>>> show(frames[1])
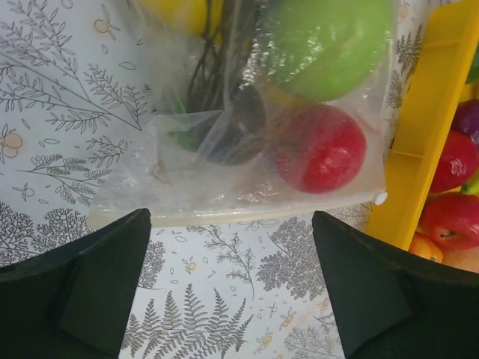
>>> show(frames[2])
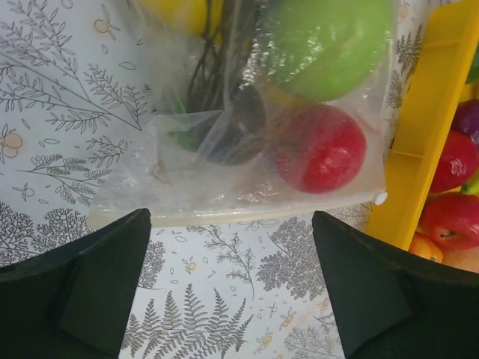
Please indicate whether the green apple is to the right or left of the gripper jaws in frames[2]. Right
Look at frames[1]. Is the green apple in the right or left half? Right
